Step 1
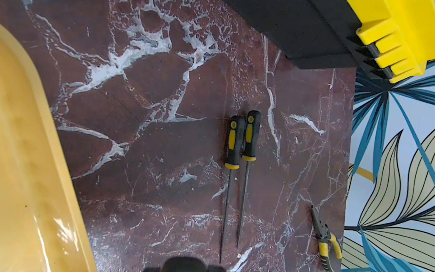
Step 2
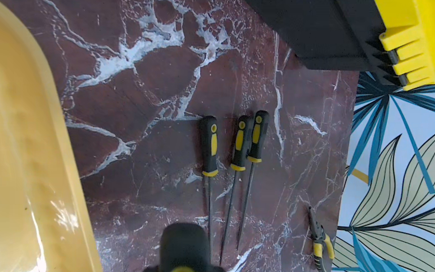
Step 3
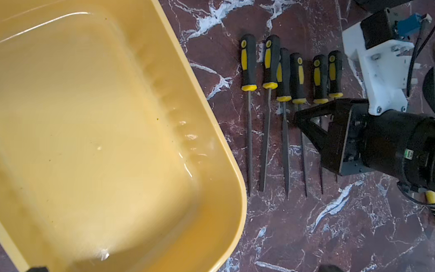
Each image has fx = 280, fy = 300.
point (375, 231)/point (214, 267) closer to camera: point (214, 267)
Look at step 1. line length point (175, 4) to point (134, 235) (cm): 22
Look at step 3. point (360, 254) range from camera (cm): 45
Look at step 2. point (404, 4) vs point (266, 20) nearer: point (404, 4)
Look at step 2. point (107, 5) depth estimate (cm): 20
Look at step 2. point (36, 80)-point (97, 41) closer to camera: point (36, 80)
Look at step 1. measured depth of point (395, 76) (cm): 35
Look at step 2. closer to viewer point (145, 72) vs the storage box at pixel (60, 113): storage box at pixel (60, 113)
